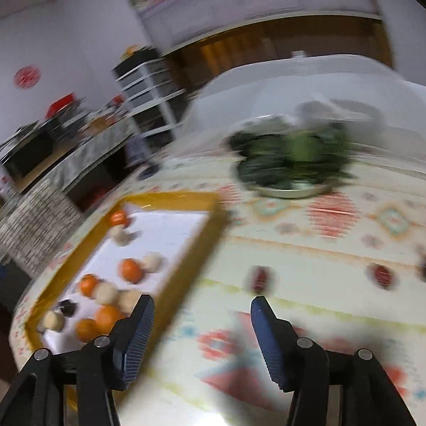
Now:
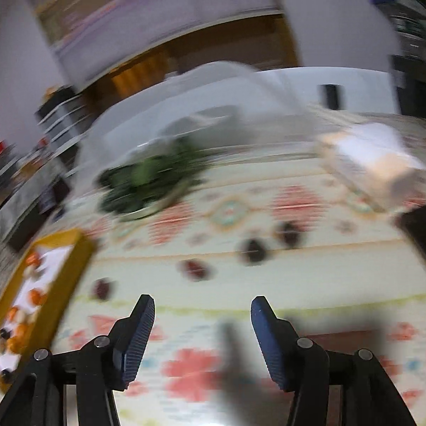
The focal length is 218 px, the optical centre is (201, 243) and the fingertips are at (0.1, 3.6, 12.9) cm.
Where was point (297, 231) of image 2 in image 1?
out of view
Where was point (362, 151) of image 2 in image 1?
out of view
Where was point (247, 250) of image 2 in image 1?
[424, 267]
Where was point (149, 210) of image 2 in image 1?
[304, 193]
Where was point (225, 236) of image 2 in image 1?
[399, 245]
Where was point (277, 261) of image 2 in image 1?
out of view
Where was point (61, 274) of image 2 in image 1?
[194, 248]
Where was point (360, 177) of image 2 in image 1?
out of view
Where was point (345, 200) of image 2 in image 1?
out of view
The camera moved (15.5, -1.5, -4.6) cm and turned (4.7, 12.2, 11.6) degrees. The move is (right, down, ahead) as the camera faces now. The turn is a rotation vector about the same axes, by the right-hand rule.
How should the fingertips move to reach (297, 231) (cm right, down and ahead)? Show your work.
In image 1: out of view, so can't triangulate
Depth by eye: about 23.2 cm
Right of the camera: about 10.9 cm
Down from the camera: about -1.4 cm
Offset = (right, down, depth) - fingertips = (10.9, -1.4, 23.2) - (0.1, 3.6, 12.9) = (10.8, -5.0, 10.3) cm
If I closed now, would that point be between the fingertips? no
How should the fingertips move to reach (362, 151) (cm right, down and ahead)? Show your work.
In image 1: out of view, so can't triangulate
Depth by eye: about 19.9 cm
Right of the camera: about 20.2 cm
Down from the camera: about -11.6 cm
Offset = (right, down, depth) - fingertips = (20.2, -11.6, 19.9) - (0.1, 3.6, 12.9) = (20.1, -15.2, 7.0) cm
If I closed now, would that point be between the fingertips? no
